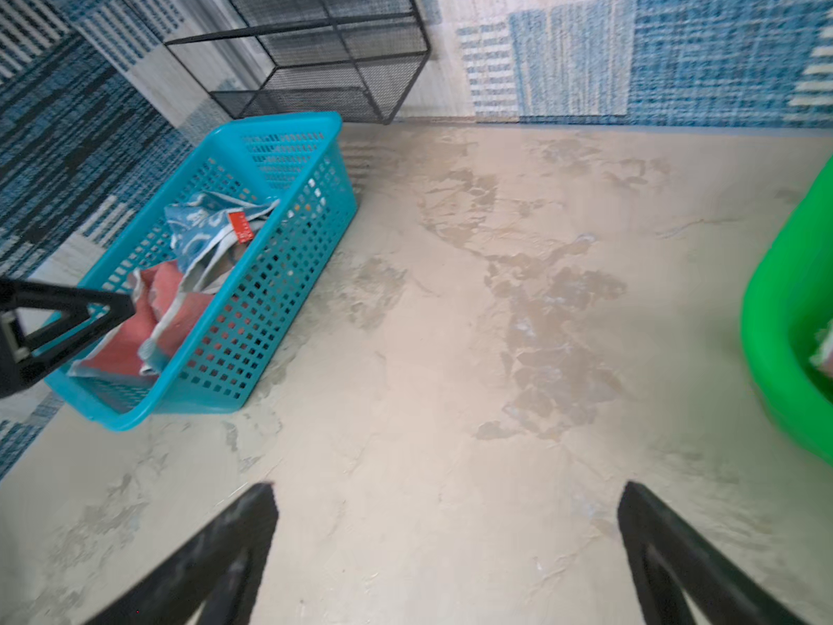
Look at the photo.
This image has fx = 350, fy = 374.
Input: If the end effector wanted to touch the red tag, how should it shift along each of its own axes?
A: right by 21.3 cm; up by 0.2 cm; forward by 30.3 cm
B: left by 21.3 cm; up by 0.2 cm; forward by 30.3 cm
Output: B
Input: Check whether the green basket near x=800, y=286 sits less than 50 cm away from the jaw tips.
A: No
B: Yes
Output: B
